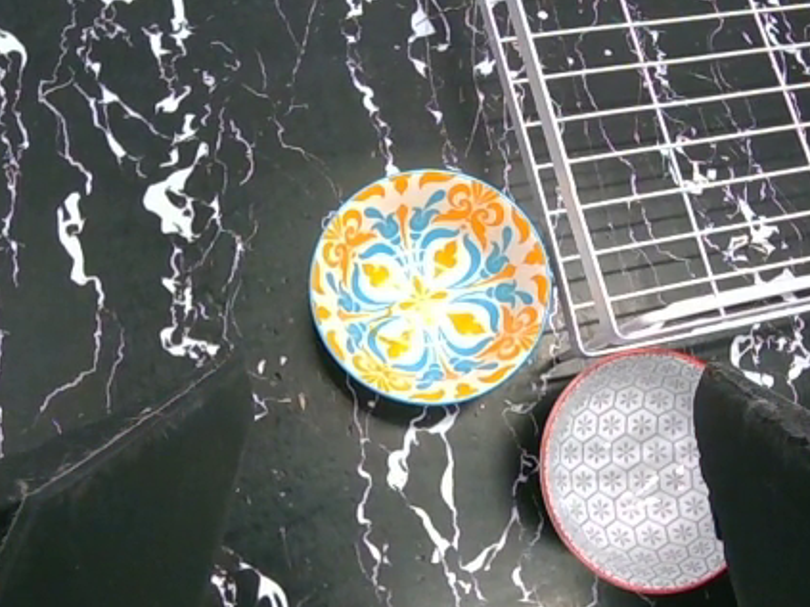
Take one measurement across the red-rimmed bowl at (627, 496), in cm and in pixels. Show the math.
Real span ≈ 11.2 cm
Opposite edges: (614, 357), (641, 591)
Span in pixels = √((641 - 614)² + (591 - 357)²) = 236 px
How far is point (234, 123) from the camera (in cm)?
43.6
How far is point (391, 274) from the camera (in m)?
0.42
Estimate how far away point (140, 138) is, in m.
0.42
